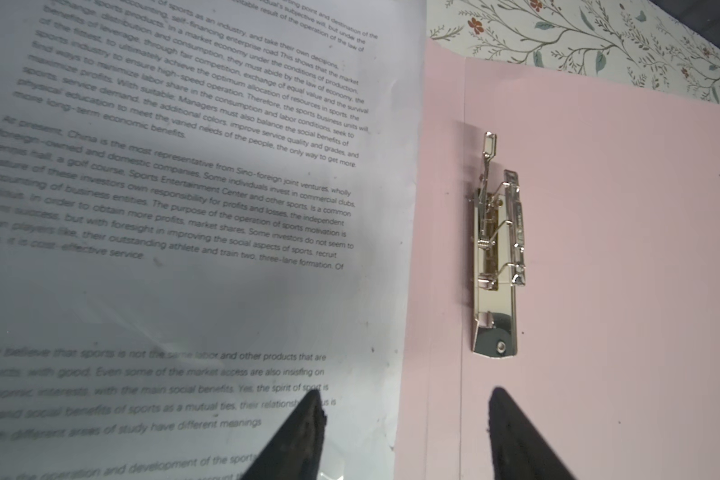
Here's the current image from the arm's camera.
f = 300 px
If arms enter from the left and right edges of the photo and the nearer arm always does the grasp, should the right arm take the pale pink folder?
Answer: yes
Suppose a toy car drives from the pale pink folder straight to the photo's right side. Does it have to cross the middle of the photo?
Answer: no
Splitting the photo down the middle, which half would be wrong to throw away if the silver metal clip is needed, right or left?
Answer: right
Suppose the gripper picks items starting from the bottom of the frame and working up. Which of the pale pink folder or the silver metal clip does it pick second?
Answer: the silver metal clip
